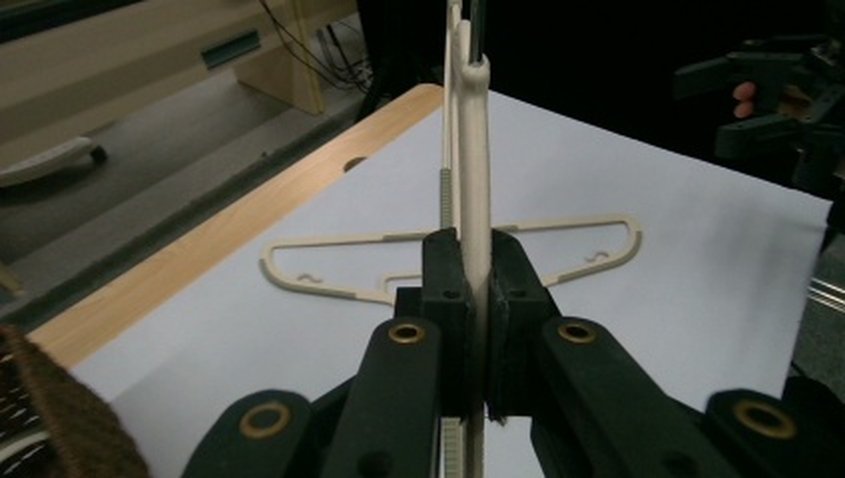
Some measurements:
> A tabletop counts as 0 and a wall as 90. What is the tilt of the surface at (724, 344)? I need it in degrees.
roughly 0 degrees
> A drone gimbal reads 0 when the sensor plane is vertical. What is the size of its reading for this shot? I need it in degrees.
roughly 47 degrees
